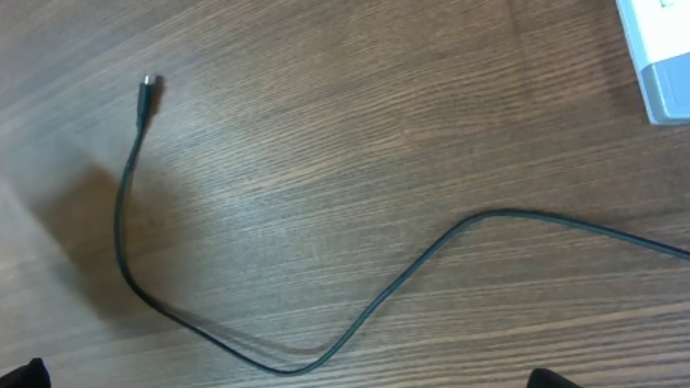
How much depth separates the surface at <622, 178> from the surface at <280, 366> in cm? Roughly is fine. Say it as you would aloud. six centimetres
the depth at the charger @ <289, 372> in cm? Roughly is fine. Say it as you would aloud. It may not be in the frame, in which case answer missing. thirty-four centimetres
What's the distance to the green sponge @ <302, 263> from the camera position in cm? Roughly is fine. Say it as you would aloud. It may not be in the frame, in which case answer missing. missing
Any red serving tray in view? nope
depth from camera for the surface at <663, 79>
I need it in cm. Roughly is fine. Say it as you would aloud. twenty-six centimetres
